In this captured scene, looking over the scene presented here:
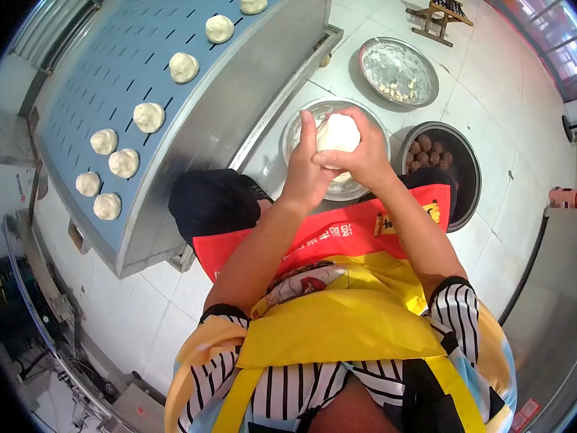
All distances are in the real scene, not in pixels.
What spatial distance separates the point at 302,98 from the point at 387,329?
2.828ft

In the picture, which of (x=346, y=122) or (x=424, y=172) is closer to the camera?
(x=346, y=122)

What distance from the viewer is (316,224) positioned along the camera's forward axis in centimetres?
52.3

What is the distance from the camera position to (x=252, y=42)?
362 mm

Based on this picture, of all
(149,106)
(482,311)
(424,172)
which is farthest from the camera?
(424,172)

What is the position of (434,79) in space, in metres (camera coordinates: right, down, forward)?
(0.649, -0.620, 0.687)

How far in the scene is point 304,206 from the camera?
0.29 m

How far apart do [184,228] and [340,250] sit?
35.0cm

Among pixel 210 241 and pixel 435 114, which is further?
pixel 435 114

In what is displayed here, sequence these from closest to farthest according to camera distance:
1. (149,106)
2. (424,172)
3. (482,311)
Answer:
1. (482,311)
2. (149,106)
3. (424,172)

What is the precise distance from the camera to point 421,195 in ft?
1.36

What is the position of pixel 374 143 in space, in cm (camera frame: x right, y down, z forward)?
(10.8, -9.2, 25.4)

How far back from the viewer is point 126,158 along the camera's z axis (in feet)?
1.19

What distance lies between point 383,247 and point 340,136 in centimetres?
31.0

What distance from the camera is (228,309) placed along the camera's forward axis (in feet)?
0.96

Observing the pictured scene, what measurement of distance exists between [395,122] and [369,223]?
60.0 centimetres

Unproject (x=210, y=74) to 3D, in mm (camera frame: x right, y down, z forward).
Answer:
(-158, -279, 351)

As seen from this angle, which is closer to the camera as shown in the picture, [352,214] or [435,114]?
[352,214]

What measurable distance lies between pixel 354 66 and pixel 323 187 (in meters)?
0.81

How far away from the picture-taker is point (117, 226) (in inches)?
16.80

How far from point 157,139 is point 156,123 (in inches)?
1.73

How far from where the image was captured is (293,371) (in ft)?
0.60

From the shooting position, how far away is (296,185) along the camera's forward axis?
0.28m
